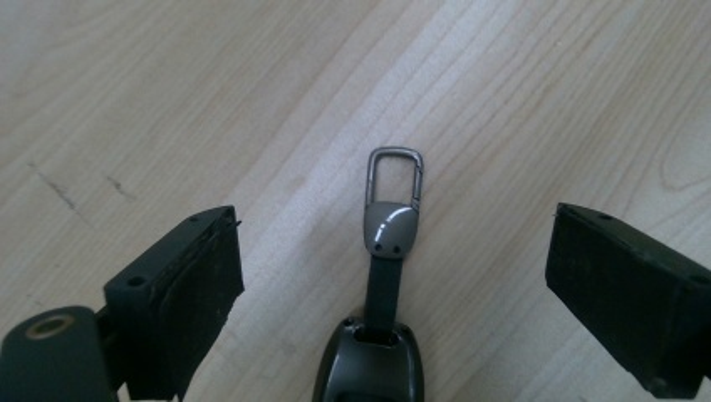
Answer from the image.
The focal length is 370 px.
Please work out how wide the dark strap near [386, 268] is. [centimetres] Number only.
1
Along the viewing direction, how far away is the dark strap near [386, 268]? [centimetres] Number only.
14
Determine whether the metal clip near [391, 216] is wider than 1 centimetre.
yes
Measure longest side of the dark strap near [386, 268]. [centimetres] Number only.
3
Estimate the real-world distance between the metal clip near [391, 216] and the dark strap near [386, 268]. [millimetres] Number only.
20
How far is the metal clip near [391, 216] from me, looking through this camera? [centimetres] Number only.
14
